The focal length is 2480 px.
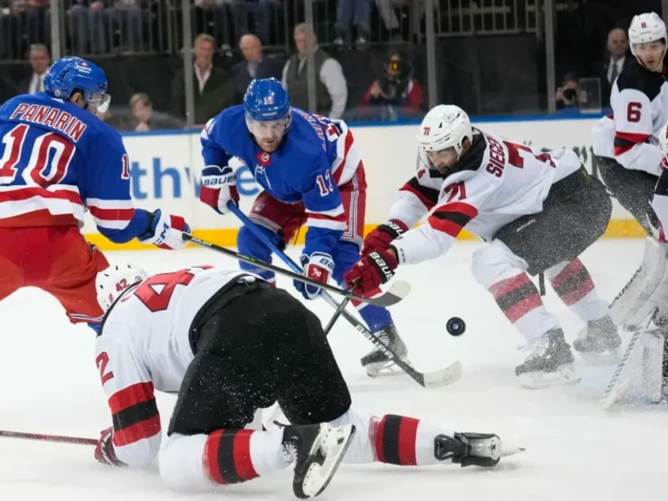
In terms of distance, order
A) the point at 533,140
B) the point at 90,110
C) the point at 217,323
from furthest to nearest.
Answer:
the point at 533,140, the point at 90,110, the point at 217,323

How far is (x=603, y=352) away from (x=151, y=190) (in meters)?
7.60

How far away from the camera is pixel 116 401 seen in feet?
18.5

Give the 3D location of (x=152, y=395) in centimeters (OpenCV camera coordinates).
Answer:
(-42, 33, 575)

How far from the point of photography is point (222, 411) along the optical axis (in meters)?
5.42

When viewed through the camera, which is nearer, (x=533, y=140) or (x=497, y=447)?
(x=497, y=447)

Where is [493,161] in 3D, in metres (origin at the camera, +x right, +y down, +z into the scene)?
(0.51, -0.29, 7.99)

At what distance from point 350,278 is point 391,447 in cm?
181

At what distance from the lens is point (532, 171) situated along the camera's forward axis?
832cm

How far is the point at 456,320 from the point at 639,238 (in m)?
6.67

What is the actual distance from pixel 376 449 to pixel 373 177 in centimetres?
1032

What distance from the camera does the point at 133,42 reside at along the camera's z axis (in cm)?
1700

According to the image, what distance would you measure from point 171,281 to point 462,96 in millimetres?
10784

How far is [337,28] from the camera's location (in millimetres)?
16484

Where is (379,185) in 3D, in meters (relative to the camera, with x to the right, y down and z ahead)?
(0.29, -0.42, 15.92)

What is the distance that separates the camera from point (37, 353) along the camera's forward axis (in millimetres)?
9670

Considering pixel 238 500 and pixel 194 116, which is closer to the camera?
pixel 238 500

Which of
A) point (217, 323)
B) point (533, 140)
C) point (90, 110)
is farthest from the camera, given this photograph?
point (533, 140)

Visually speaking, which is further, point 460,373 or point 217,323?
point 460,373

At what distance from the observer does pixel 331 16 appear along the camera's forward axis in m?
16.5

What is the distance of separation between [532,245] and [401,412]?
1025 millimetres

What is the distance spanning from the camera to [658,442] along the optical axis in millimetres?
6337

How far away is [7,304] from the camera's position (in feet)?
39.9
